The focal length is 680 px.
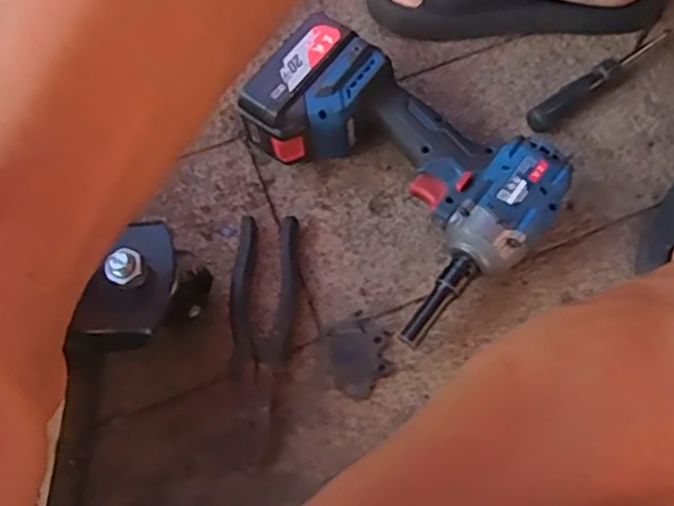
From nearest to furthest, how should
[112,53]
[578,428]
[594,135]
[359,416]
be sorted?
[112,53], [578,428], [359,416], [594,135]

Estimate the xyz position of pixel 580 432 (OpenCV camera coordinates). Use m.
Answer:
(0.091, 0.067, 0.254)

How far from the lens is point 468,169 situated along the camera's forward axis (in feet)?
1.692

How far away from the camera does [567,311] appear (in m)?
0.286

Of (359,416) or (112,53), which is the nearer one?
(112,53)

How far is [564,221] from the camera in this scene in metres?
0.547

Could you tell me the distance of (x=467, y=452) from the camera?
0.256m

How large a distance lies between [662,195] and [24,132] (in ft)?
1.684

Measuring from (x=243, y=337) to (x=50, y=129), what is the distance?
1.206 ft

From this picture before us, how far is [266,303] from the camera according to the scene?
1.762 feet

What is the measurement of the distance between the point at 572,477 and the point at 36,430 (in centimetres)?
18.4

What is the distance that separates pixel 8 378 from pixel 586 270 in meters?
0.461

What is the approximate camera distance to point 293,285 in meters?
0.538

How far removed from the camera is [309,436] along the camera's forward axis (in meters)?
0.495

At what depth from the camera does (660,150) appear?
56.6 centimetres

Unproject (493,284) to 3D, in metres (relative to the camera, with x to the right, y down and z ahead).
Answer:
(0.123, 0.025, 0.533)

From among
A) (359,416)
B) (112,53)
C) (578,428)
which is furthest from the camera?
(359,416)

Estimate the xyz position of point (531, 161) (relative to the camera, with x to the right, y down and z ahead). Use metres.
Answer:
(0.144, -0.067, 0.501)

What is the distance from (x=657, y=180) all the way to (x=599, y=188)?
0.048 m

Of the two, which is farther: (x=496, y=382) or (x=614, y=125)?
(x=614, y=125)

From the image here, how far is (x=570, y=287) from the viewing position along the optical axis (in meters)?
0.526

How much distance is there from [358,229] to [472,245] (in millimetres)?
105

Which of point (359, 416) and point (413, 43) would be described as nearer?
point (359, 416)
